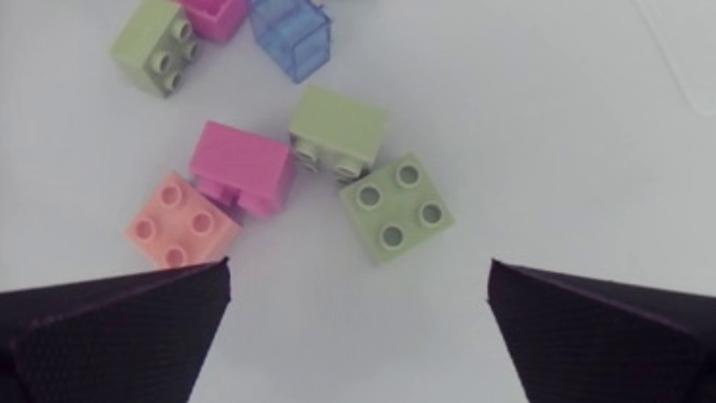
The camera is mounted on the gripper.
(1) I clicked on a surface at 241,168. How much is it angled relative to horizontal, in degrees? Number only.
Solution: 2
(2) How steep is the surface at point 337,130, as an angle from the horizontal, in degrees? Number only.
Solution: 9
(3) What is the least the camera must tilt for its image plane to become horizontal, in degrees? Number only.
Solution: 12
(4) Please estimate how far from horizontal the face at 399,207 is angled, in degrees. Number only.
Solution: 2
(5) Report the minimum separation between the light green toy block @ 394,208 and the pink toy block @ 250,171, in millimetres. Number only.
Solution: 18
